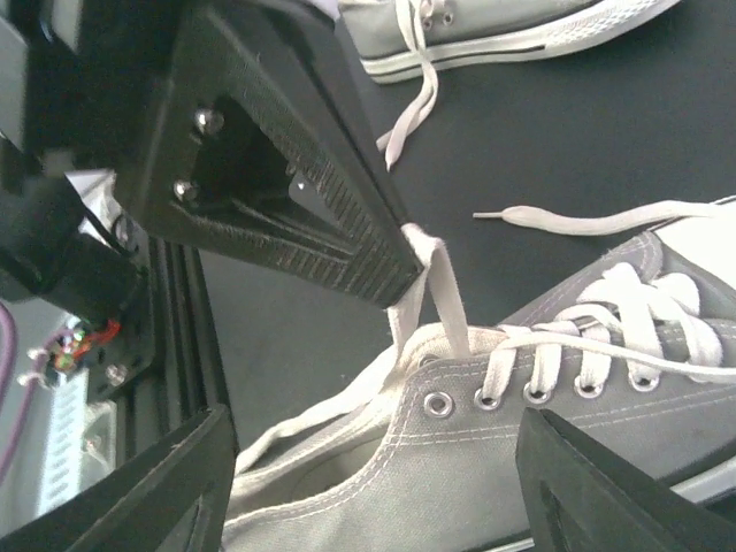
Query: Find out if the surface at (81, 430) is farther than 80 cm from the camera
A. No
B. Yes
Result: A
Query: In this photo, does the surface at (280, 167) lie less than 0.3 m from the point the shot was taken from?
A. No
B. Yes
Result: B
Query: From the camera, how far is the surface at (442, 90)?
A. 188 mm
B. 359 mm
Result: B
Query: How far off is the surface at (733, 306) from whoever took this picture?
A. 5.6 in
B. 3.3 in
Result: A
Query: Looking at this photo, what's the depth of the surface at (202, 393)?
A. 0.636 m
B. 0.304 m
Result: B
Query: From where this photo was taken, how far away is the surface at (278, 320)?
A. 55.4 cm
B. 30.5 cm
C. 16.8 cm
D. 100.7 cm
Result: B
